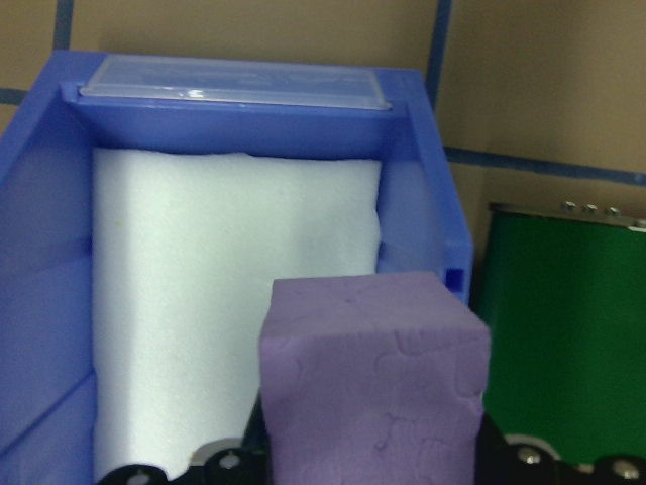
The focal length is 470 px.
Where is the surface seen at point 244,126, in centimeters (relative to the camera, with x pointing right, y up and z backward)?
(-4.4, 6.2, -25.1)

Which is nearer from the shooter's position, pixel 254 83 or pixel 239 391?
pixel 254 83

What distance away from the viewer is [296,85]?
0.24m

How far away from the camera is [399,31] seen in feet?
1.00

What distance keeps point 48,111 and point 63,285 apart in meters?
0.09

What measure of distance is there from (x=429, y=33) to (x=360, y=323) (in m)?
0.26

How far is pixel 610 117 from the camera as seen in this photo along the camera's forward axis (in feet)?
1.07

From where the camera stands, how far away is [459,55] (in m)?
0.31

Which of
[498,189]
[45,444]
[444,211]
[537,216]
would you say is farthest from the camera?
[498,189]

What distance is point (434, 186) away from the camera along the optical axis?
20.7 centimetres

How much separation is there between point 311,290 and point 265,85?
0.14 metres

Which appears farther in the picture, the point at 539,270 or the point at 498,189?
the point at 498,189

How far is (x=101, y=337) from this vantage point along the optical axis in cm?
27.2

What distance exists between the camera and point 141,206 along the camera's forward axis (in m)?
0.27

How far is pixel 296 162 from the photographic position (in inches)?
10.85

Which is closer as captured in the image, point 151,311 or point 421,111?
point 421,111

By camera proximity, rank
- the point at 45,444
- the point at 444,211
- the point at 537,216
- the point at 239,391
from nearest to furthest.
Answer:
1. the point at 444,211
2. the point at 45,444
3. the point at 537,216
4. the point at 239,391

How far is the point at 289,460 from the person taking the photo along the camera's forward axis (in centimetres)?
11.5

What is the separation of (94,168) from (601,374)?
0.32 metres

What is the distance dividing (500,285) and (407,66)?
0.15 m

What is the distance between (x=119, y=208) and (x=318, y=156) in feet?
0.39

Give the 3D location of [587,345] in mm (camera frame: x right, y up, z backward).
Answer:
(153, -60, -274)

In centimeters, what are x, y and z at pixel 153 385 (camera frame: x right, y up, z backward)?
(-10.3, -8.5, -27.9)
